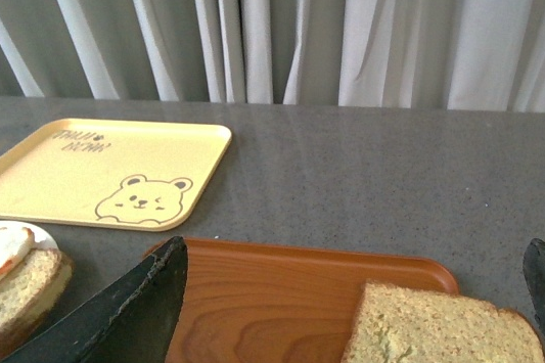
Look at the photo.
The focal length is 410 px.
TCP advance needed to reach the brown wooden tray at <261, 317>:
16 cm.
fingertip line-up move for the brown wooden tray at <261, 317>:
Left: 6 cm, down: 23 cm.
